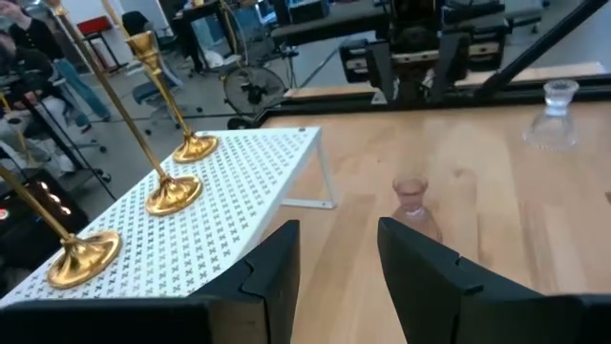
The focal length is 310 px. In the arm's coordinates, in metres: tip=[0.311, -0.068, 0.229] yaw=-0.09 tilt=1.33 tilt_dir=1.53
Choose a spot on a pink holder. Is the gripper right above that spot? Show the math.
Pink holder: at (411, 200)
Going straight down, the gripper lands: below the image
Gap right in the image ≈ 0.078 m
Gap up in the image ≈ 0.187 m
Image right, in the arm's axes = (cos(yaw), sin(yaw)) = (cos(-0.09), sin(-0.09)) = (0.996, -0.090)
Image up, in the arm's axes = (-sin(yaw), cos(yaw)) = (0.090, 0.996)
Move = gap right × image right + gap up × image up = 0.078 × (0.996, -0.090) + 0.187 × (0.090, 0.996) = (0.095, 0.179) m
Goal = tip + move = (0.311, -0.068) + (0.095, 0.179) = (0.406, 0.111) m
Distance to move = √(0.095² + 0.179²) = 0.203 m
Lined up (within 0.02 m)? 0.203 ≥ 0.02, so no
